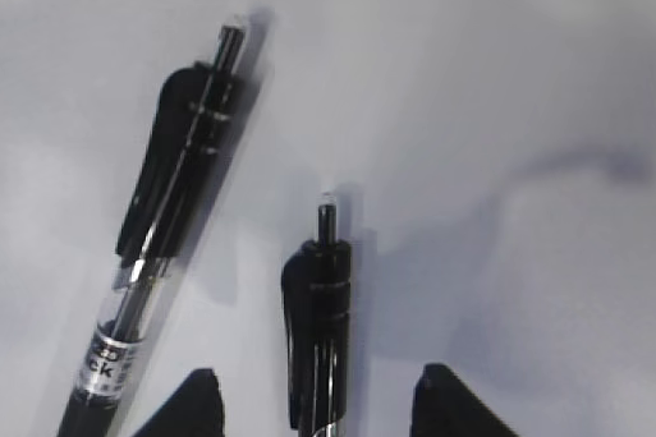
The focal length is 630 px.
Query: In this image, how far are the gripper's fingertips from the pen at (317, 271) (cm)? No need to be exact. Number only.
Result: 3
